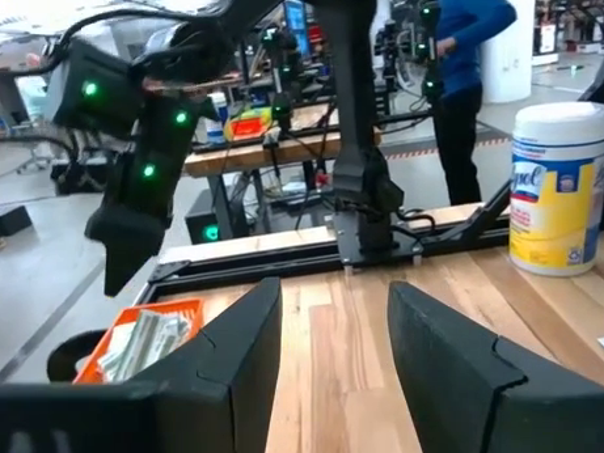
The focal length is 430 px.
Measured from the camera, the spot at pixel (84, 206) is 172.1 in away.
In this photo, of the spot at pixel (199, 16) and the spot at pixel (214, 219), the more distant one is the spot at pixel (214, 219).
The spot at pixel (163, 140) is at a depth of 15.7 in.
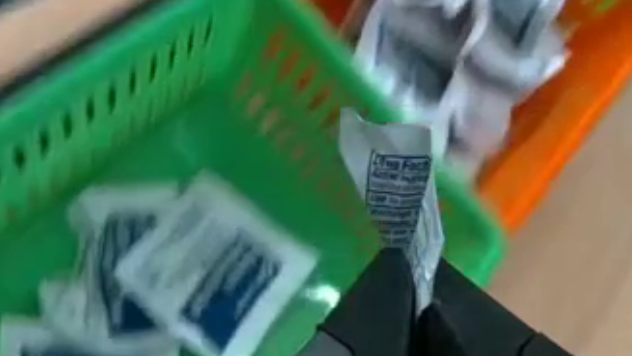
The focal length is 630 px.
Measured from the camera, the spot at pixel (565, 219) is 10.6 in away.
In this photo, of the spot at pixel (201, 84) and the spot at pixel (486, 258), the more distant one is the spot at pixel (201, 84).
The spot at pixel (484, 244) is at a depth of 7.0 in.
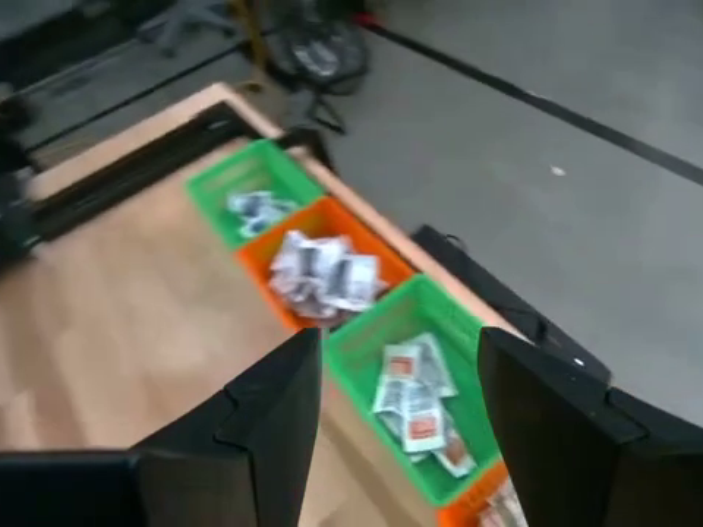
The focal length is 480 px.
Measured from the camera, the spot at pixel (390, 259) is 16.9 in away.
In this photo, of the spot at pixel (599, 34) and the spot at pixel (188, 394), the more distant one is the spot at pixel (599, 34).
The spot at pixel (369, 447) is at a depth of 14.8 in.
